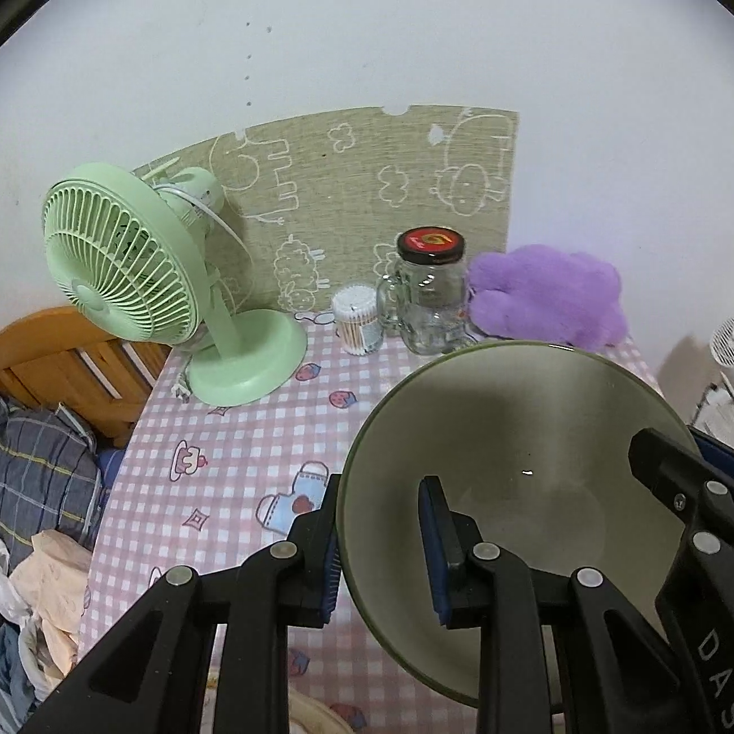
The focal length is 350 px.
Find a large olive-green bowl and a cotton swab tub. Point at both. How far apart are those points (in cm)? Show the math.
Large olive-green bowl: pixel (515, 452), depth ~ 13.3 cm
Cotton swab tub: pixel (357, 319), depth ~ 38.8 cm
Difference across the image ~ 13.7 cm
Depth difference = 38.8 - 13.3 = 25.5 cm
Distance = sqrt(difference across the image**2 + depth difference**2) = sqrt(13.7**2 + 25.5**2) = 28.9 cm
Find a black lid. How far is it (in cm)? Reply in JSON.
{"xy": [432, 255], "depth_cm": 31.7}
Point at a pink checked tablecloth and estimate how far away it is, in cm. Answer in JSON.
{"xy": [244, 429], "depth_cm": 37.4}
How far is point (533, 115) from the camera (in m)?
0.272
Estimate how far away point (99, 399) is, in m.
0.657
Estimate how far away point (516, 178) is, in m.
0.340
